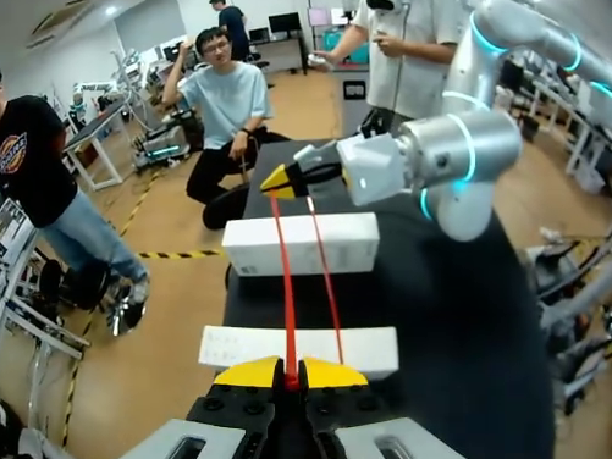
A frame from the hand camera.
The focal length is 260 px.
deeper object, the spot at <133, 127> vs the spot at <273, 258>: The spot at <133, 127>.
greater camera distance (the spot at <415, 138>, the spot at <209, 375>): The spot at <209, 375>.
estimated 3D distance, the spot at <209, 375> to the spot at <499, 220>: 1349 mm.
